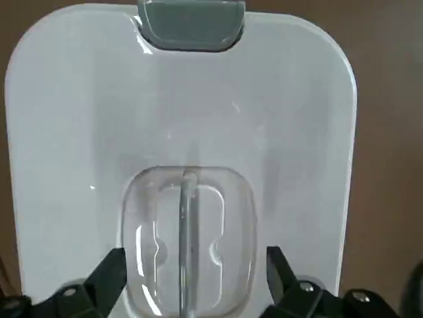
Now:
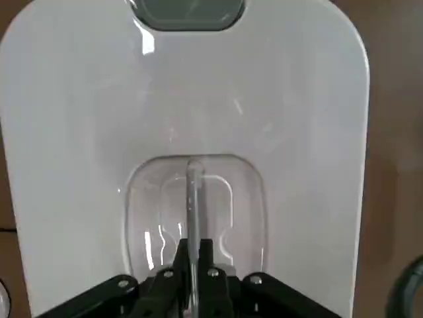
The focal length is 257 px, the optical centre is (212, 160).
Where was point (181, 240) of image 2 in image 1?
moved
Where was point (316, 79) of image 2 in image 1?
out of view
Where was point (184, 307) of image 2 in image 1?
on the gripper
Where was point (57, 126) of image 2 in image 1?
out of view
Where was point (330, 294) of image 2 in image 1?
out of view
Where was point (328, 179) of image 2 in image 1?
out of view
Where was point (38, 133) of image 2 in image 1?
out of view
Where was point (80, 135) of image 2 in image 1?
out of view
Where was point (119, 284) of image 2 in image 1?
on the gripper
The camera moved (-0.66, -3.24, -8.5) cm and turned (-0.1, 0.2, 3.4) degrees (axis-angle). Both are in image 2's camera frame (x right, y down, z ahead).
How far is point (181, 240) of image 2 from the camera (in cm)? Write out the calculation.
In image 1: it moved, so can't triangulate
Estimated depth ≈ 15.0 cm
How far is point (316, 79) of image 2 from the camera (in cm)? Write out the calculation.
In image 1: out of view, so can't triangulate
Estimated depth ≈ 15.6 cm
